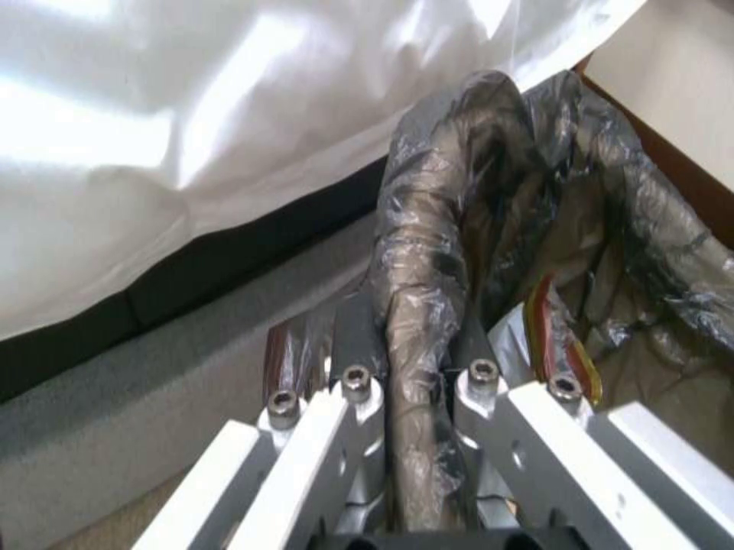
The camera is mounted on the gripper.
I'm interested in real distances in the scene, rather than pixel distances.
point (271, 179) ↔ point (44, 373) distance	27 centimeters
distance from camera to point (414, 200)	13 centimeters
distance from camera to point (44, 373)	35 centimeters
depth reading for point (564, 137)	16 centimeters
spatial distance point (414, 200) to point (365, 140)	18 centimeters
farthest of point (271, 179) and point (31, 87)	point (271, 179)
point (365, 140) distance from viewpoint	30 centimeters
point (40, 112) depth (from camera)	17 centimeters
